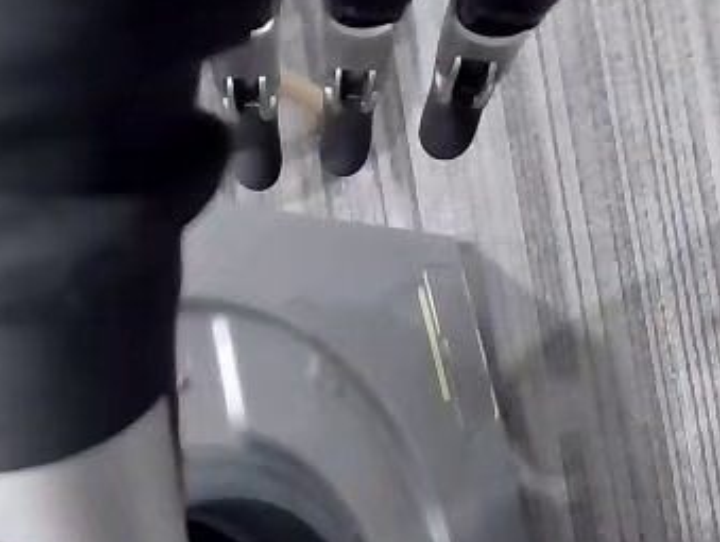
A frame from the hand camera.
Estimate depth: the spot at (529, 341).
Roughly 0.597m.
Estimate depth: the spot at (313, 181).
Roughly 0.705m.
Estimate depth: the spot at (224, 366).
Roughly 0.305m.
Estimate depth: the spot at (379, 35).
Roughly 0.141m.
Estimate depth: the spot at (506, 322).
Roughly 0.606m.
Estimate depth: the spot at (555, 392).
Roughly 0.589m.
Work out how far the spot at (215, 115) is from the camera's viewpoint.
It's roughly 0.061m from the lens.
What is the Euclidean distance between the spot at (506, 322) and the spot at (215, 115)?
Roughly 0.569m in a straight line.
